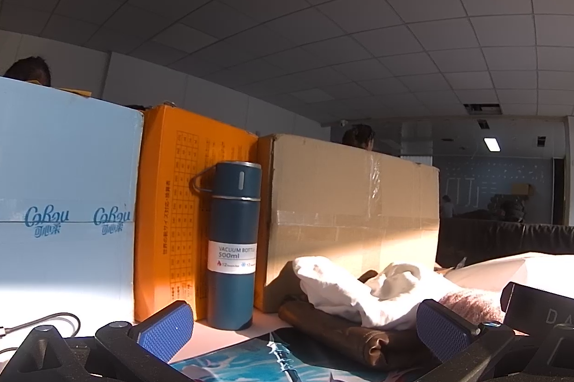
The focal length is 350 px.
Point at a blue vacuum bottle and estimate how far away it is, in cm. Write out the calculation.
Location: (231, 248)
Opposite edges: (228, 329), (237, 162)
Apparent size = sqrt((237 - 228)^2 + (329 - 162)^2) = 167 px
True size: about 22.0 cm
Distance from the camera = focal length * true size / apparent size = 350 * 22.0 / 167 = 46.1 cm
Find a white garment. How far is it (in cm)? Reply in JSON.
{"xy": [351, 294], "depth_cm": 36.8}
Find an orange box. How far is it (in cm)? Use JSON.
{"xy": [176, 206], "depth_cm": 42.0}
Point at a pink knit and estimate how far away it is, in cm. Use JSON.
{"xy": [471, 301], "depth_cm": 30.6}
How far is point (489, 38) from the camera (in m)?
2.584
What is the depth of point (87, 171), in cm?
32.2
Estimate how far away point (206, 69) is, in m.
4.057
